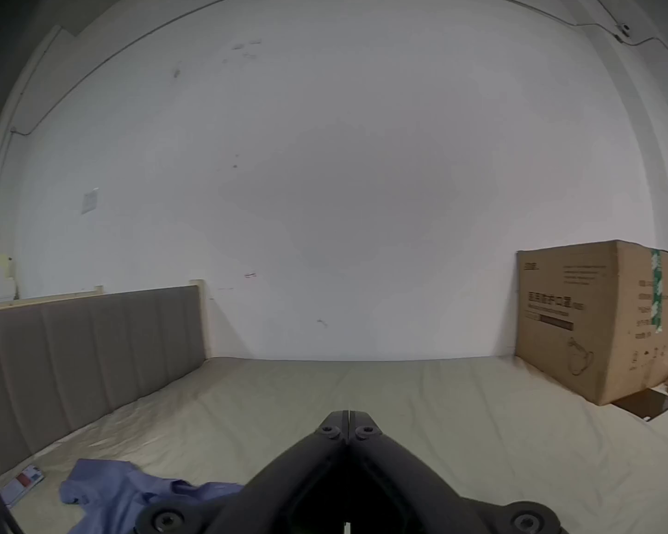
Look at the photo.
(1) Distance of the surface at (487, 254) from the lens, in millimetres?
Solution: Approximately 1067 mm.
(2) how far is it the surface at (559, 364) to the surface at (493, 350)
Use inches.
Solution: The distance is about 15 in.
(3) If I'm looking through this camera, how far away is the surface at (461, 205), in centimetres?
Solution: That's 109 cm.
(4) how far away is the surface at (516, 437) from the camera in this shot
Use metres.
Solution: It's roughly 0.42 m from the lens.
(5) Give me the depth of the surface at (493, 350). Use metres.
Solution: It's about 1.05 m away.
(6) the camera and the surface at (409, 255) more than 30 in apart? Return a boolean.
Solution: true
